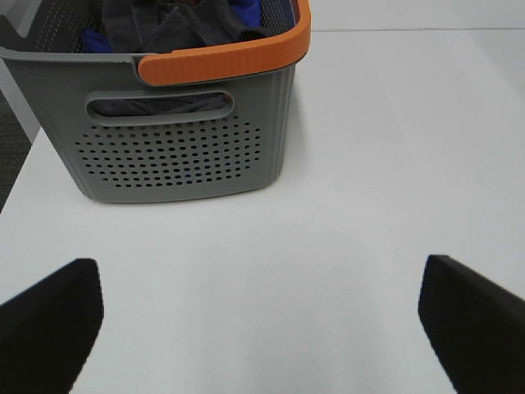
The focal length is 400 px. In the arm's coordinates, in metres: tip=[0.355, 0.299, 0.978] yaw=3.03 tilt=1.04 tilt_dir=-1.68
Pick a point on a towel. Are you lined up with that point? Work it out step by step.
Towel: pixel (168, 29)
Where the gripper would land if it went straight down: below the image
Gap right in the image ≈ -0.101 m
Gap up in the image ≈ 0.369 m
Image right, in the arm's axes = (cos(yaw), sin(yaw)) = (cos(3.03), sin(3.03)) = (-0.994, 0.111)
Image up, in the arm's axes = (-sin(yaw), cos(yaw)) = (-0.111, -0.994)
Move = gap right × image right + gap up × image up = -0.101 × (-0.994, 0.111) + 0.369 × (-0.111, -0.994) = (0.059, -0.378) m
New position = tip + move = (0.355, 0.299) + (0.059, -0.378) = (0.414, -0.079) m
Distance to move = √(0.059² + (-0.378)²) = 0.383 m
Lined up (within 0.02 m)? 0.383 ≥ 0.02, so no
